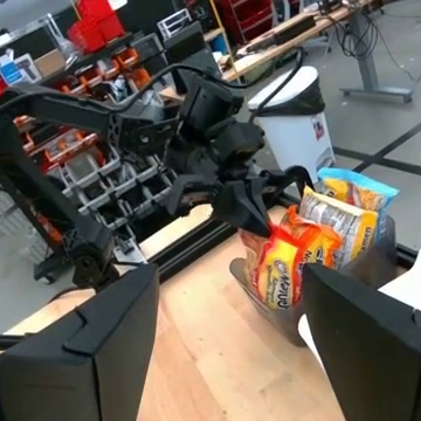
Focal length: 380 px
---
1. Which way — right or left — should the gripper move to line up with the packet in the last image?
Right.
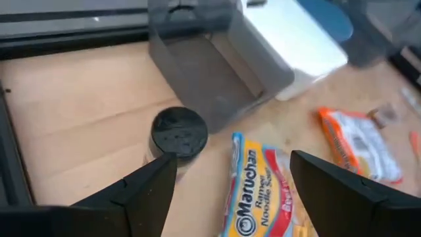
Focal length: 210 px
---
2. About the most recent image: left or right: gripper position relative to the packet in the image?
Left.
